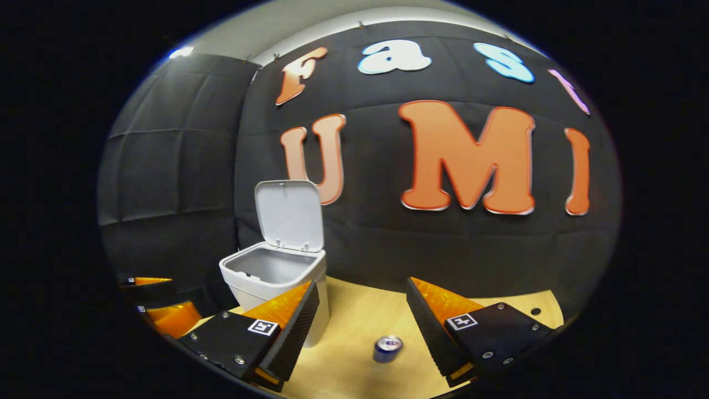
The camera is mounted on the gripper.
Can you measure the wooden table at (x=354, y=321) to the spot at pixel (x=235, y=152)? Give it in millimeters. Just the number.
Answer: 997
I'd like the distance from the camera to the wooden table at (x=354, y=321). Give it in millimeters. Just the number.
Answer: 441
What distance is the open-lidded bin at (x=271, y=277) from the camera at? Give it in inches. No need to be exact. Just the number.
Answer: 18
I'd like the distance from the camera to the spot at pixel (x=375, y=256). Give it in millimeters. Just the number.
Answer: 558
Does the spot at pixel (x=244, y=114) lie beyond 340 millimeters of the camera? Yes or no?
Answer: yes
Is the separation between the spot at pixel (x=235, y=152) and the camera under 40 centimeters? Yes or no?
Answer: no
